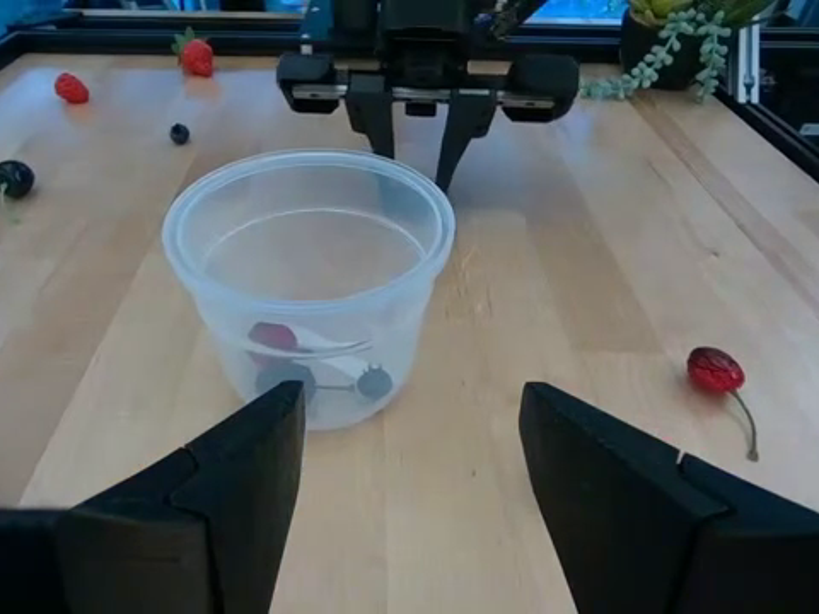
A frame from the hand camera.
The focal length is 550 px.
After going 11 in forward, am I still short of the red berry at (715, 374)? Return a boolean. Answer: False
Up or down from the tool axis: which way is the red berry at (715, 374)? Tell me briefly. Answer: You'd move down.
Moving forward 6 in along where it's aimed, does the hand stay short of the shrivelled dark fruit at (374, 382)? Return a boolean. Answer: False
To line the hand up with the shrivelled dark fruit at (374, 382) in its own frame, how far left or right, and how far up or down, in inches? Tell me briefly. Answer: Shift 0.3 in to the left and 1.8 in down.
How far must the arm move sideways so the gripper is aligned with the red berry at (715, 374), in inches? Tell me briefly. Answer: My estimate is 5.8 in to the right.
